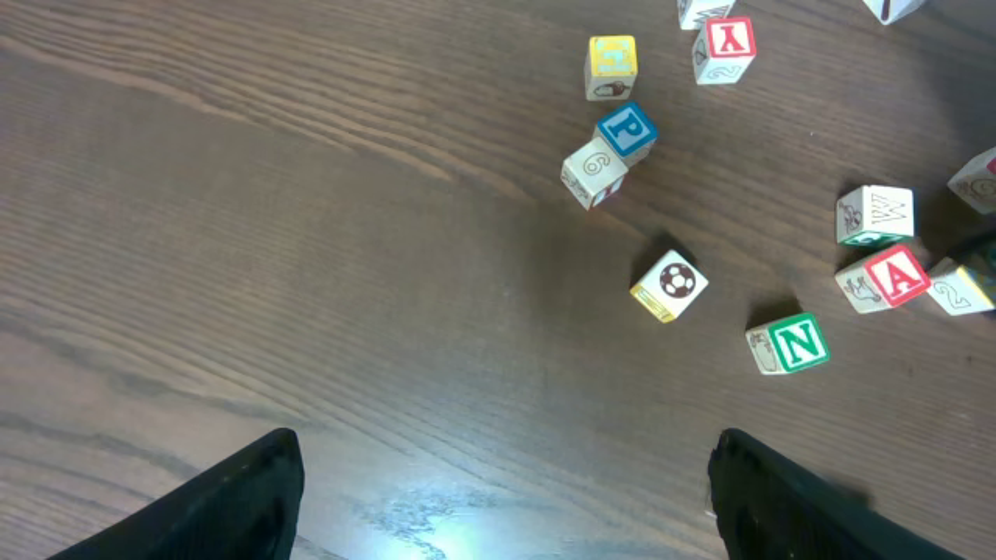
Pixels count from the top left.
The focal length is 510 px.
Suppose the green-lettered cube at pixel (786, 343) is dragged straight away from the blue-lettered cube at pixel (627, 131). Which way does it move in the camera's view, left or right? Right.
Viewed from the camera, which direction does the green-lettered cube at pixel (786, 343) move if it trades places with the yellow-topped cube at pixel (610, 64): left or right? Left.
